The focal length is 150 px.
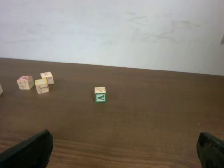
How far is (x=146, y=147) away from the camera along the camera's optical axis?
0.29 meters

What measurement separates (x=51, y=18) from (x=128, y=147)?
1.714 feet

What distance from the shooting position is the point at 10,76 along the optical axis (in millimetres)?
534

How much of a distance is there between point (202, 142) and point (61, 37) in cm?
61.0

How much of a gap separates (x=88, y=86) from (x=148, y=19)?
311 millimetres

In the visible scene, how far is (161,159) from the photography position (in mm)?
266

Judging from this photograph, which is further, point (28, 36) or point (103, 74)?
point (28, 36)

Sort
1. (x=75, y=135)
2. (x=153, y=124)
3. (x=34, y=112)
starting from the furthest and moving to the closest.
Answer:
(x=34, y=112) > (x=153, y=124) > (x=75, y=135)

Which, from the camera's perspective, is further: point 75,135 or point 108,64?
point 108,64

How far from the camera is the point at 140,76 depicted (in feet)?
1.82

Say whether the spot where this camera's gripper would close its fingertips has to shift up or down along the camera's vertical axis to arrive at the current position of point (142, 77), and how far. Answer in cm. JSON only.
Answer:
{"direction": "up", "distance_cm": 5.9}

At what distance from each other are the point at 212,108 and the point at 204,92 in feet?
0.29

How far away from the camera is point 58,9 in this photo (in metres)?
0.55

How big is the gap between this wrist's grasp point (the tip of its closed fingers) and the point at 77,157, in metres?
0.21

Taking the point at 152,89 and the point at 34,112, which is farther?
the point at 152,89

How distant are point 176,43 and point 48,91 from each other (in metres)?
0.47

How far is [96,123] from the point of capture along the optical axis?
1.130 ft

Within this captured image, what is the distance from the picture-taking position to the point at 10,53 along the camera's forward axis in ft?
2.18

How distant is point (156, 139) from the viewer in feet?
1.00

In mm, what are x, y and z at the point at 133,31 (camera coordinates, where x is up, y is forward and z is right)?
(193, 550, 81)

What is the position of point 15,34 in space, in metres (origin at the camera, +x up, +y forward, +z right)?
(0.195, 0.621, -0.378)

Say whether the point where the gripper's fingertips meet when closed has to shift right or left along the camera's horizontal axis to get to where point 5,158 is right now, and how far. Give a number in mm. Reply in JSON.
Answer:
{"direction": "left", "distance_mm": 50}

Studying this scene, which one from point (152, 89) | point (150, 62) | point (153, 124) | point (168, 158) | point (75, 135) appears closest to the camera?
point (168, 158)

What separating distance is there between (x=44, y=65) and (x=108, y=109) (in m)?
0.37

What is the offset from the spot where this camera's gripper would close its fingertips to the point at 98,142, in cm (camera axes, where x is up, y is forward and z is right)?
(-8.1, 20.4, -3.3)

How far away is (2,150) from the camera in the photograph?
0.939 feet

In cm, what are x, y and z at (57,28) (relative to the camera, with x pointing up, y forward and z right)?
(20.9, 58.6, -20.3)
